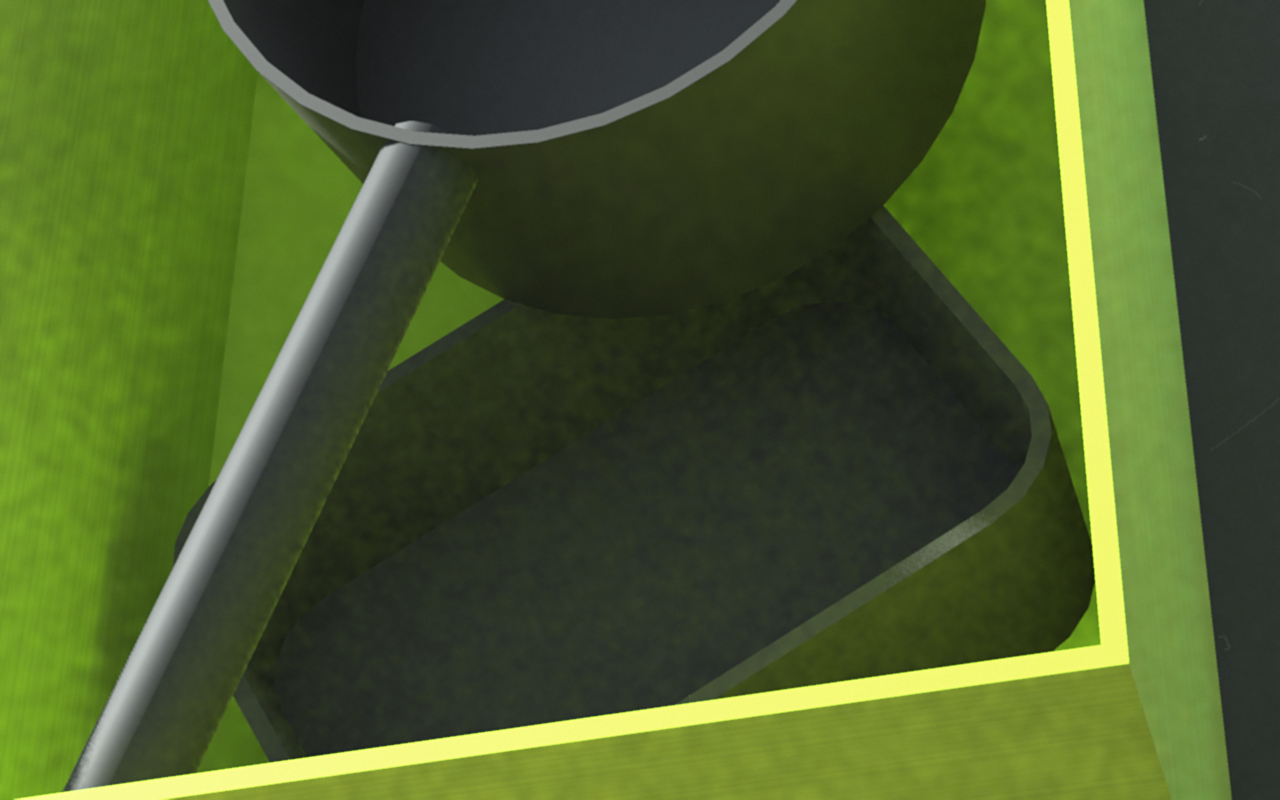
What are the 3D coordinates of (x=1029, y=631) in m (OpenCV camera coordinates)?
(0.089, 0.053, 0.736)

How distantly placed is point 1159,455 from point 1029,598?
67mm

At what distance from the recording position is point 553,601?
79.2 cm

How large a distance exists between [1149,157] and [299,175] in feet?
0.827

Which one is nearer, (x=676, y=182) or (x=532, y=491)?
(x=676, y=182)

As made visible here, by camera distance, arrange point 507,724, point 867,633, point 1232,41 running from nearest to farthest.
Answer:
point 867,633 → point 507,724 → point 1232,41

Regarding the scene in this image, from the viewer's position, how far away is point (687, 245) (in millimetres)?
734

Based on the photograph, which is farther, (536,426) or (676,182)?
(536,426)

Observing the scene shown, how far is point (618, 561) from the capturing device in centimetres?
79.4

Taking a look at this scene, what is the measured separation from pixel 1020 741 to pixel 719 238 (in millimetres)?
204

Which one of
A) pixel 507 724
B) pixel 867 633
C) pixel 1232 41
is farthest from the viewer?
pixel 1232 41

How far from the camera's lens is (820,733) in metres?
0.562

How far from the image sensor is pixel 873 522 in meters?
0.779

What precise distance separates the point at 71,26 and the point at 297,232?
4.32 inches

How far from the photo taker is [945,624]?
0.718 meters

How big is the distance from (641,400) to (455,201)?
5.58 inches

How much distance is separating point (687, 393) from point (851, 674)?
0.418 feet

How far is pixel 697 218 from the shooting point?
0.725 metres

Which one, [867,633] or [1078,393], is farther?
[1078,393]

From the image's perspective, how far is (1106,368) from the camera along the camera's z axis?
58.9cm

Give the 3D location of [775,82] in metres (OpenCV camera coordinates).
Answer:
(0.029, -0.068, 0.693)

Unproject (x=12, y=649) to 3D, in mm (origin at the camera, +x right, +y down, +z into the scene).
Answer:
(-140, 56, 719)

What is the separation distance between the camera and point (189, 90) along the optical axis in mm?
884
